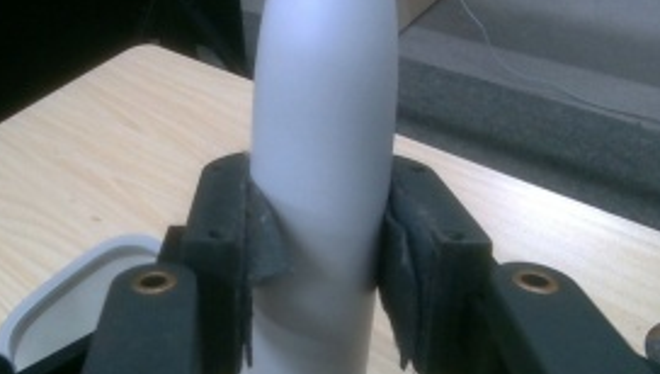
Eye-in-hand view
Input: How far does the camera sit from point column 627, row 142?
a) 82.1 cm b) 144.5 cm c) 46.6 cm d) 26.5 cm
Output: b)
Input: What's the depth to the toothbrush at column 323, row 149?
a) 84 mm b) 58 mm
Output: a)
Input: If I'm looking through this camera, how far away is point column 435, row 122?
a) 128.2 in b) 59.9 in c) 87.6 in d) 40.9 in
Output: b)
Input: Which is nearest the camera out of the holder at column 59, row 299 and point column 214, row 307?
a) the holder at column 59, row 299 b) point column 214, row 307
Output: b)
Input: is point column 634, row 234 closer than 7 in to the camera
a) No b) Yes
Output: a)
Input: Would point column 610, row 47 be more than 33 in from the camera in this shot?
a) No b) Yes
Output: b)
